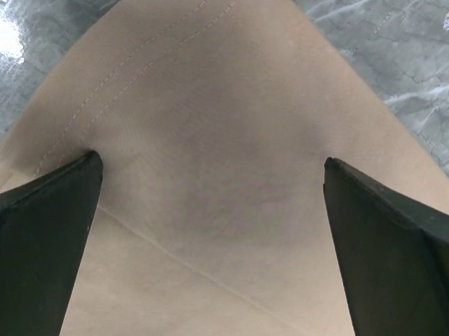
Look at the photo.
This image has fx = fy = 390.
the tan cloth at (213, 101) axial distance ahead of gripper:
19 mm.
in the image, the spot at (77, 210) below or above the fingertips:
Below.
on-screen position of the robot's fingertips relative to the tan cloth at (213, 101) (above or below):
Below.
